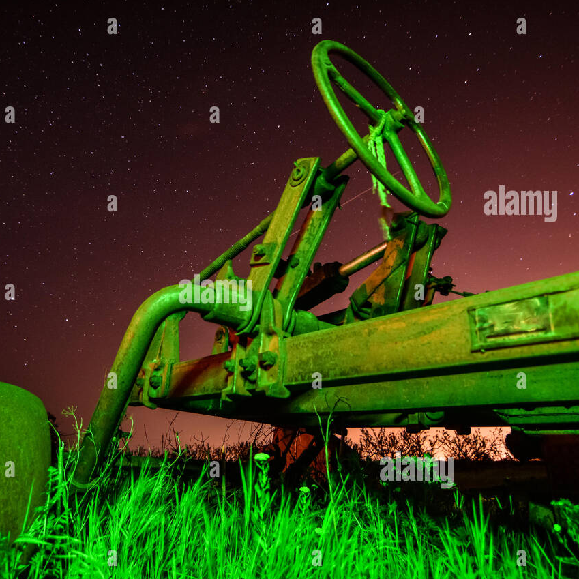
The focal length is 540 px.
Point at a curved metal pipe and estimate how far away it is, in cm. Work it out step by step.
Location: (127, 376)
Endpoints: (72, 482), (176, 285)
Size in pixels = √((176 − 72)² + (482 − 285)²) = 223 px
True size ≈ 41.4 cm
Depth = focal length × true size ÷ size in pixels = 540 × 41.4 ÷ 223 = 100.3 cm
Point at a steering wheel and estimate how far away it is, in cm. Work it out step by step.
Location: (384, 125)
Endpoints: (316, 45), (442, 215)
Size in pixels = √((442 − 316)² + (215 − 45)²) = 212 px
True size ≈ 41.9 cm
Depth = focal length × true size ÷ size in pixels = 540 × 41.9 ÷ 212 = 106.7 cm
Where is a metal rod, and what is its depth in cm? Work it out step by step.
Location: (236, 247)
Endpoints: (200, 279), (273, 216)
Size in pixels = √((273 − 200)² + (279 − 216)²) = 96 px
True size ≈ 25.7 cm
Depth = focal length × true size ÷ size in pixels = 540 × 25.7 ÷ 96 = 144.6 cm
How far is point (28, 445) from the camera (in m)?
0.833
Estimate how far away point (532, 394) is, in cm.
75.8
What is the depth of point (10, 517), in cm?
78.1
